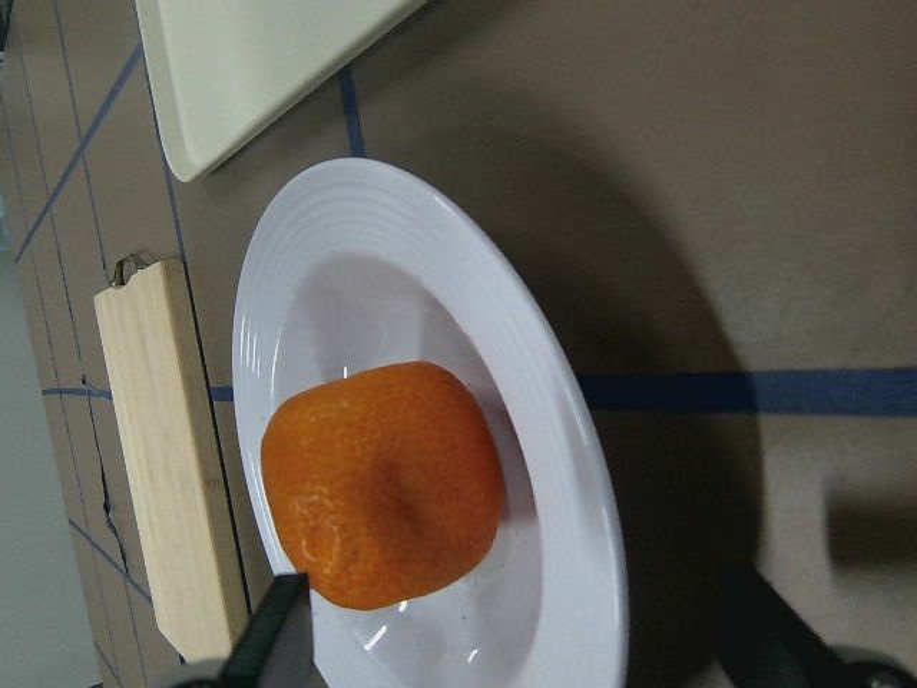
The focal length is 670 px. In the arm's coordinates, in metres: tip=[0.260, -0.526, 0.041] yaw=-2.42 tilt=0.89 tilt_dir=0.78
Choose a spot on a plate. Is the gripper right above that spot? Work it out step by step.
Plate: at (367, 271)
Where the gripper would land: (546, 567)
Error right in the picture: about -0.085 m
Error up in the picture: about 0.072 m
Picture right, in the arm's axes = (cos(yaw), sin(yaw)) = (cos(-2.42), sin(-2.42)) = (-0.751, -0.661)
Picture up, in the arm's axes = (-sin(yaw), cos(yaw)) = (0.661, -0.751)
Move = error right * picture right + error up * picture up = -0.085 * (-0.751, -0.661) + 0.072 * (0.661, -0.751) = (0.111, 0.002) m
Target = tip + move = (0.260, -0.526) + (0.111, 0.002) = (0.371, -0.524) m
Length of the move = sqrt(0.111^2 + 0.002^2) = 0.111 m
Lined up (within 0.02 m)? 0.111 >= 0.02, so no
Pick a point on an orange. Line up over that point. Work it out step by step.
Orange: at (380, 465)
Where the gripper would land: (546, 567)
Error right in the picture: about -0.035 m
Error up in the picture: about 0.024 m
Picture right, in the arm's axes = (cos(yaw), sin(yaw)) = (cos(-2.42), sin(-2.42)) = (-0.751, -0.661)
Picture up, in the arm's axes = (-sin(yaw), cos(yaw)) = (0.661, -0.751)
Move = error right * picture right + error up * picture up = -0.035 * (-0.751, -0.661) + 0.024 * (0.661, -0.751) = (0.042, 0.005) m
Target = tip + move = (0.260, -0.526) + (0.042, 0.005) = (0.302, -0.521) m
Length of the move = sqrt(0.042^2 + 0.005^2) = 0.042 m
Lined up before the move (within 0.02 m)? 0.042 >= 0.02, so no
